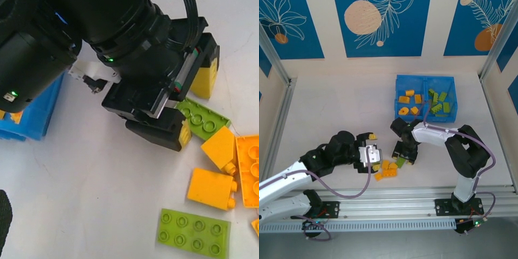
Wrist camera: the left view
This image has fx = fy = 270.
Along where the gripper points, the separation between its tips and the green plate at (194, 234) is 9.5 centimetres.
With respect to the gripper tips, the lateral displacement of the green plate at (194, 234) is 5.3 centimetres right.
